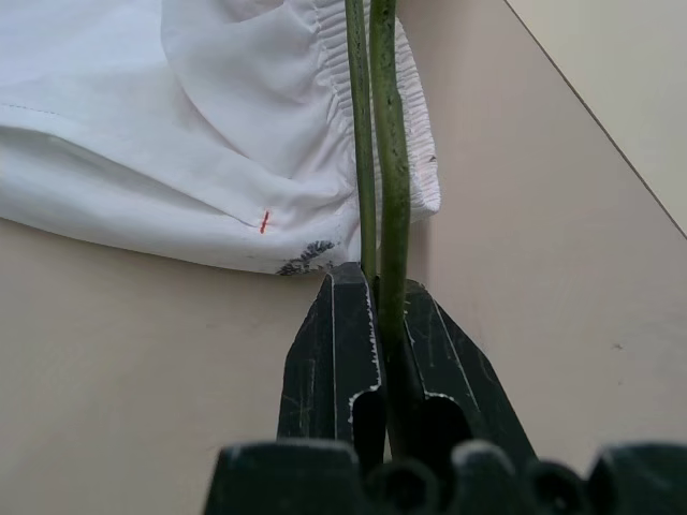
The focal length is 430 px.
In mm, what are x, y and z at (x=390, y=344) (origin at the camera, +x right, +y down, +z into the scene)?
(8, 14, 70)

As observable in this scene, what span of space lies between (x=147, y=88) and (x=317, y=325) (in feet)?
0.50

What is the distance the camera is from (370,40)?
0.07 metres

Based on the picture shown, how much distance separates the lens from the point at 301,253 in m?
0.12

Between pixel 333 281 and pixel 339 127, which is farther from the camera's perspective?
pixel 339 127

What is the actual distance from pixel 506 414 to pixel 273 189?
92mm

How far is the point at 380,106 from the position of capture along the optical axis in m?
0.07

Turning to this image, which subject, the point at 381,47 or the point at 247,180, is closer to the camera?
the point at 381,47

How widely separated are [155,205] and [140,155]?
0.86 inches

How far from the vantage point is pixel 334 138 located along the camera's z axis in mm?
129

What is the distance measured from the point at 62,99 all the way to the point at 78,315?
0.09 metres

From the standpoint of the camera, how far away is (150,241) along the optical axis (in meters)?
0.15

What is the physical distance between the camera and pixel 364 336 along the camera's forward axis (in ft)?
0.21

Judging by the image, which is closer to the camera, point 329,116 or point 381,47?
point 381,47

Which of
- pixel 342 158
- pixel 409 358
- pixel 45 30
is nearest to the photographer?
pixel 409 358

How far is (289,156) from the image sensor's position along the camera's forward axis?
0.13m

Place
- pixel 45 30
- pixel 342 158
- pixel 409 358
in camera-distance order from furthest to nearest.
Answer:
pixel 45 30 > pixel 342 158 > pixel 409 358

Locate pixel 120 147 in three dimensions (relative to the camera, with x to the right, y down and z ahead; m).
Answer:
(-0.083, -0.041, 0.160)

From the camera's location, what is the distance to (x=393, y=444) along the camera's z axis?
0.218 ft

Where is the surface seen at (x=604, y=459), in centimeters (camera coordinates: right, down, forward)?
(3.1, 2.4, 4.9)

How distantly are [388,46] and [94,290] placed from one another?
13.9cm

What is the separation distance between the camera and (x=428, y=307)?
7.2 cm

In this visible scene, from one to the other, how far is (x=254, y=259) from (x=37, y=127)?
108mm
